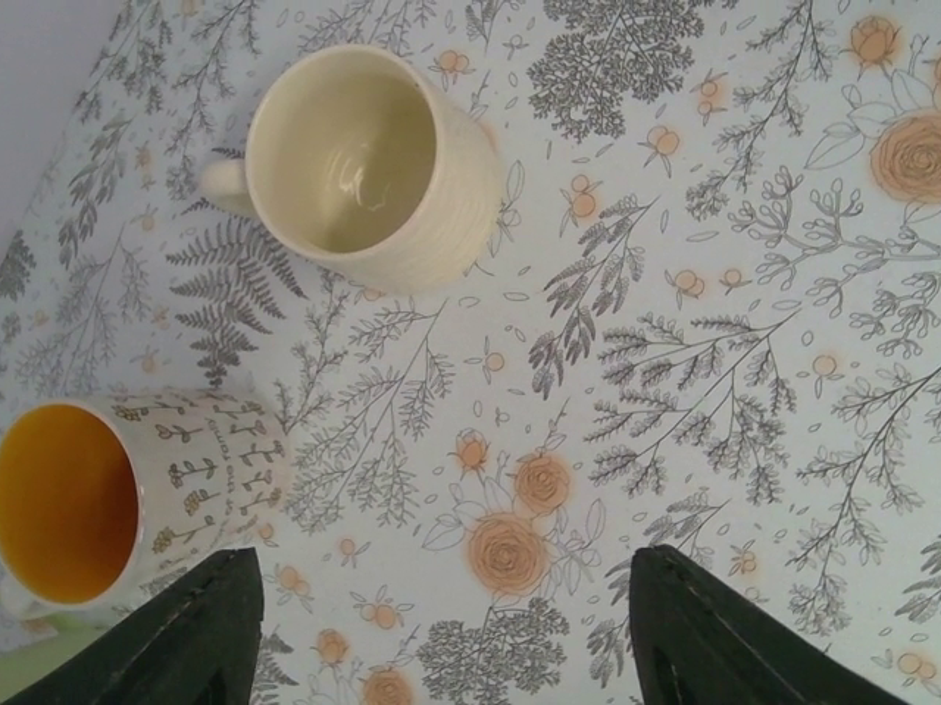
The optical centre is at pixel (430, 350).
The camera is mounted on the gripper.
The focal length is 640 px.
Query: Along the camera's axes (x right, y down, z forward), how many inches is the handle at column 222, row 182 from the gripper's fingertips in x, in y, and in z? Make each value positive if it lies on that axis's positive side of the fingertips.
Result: (-3.8, -4.4, 7.7)
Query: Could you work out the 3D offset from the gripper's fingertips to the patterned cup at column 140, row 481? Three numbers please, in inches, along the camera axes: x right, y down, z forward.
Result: (-4.6, 0.7, 6.1)
